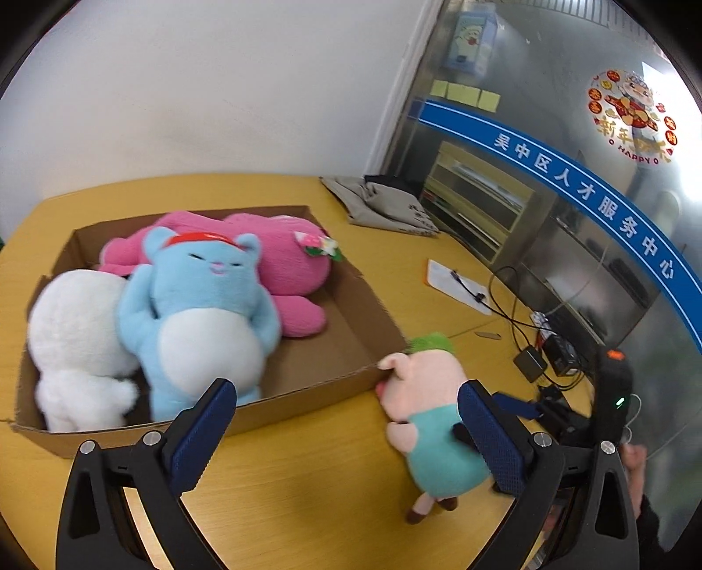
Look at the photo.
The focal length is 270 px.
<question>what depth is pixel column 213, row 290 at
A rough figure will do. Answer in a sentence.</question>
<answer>Looking through the camera, pixel column 213, row 290 is about 0.22m away.</answer>
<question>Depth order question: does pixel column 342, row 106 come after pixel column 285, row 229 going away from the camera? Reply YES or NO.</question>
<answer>YES</answer>
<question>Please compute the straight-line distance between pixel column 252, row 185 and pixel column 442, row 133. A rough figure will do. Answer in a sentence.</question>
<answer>The 3D distance between pixel column 252, row 185 and pixel column 442, row 133 comes to 0.70m.</answer>
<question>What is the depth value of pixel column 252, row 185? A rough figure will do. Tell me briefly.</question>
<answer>The scene depth at pixel column 252, row 185 is 0.72m.</answer>
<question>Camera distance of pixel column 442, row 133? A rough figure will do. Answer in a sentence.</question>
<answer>The z-distance from the camera to pixel column 442, row 133 is 0.81m.</answer>
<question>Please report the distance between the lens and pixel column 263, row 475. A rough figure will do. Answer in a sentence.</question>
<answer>From the viewpoint of this photo, pixel column 263, row 475 is 0.22m away.</answer>
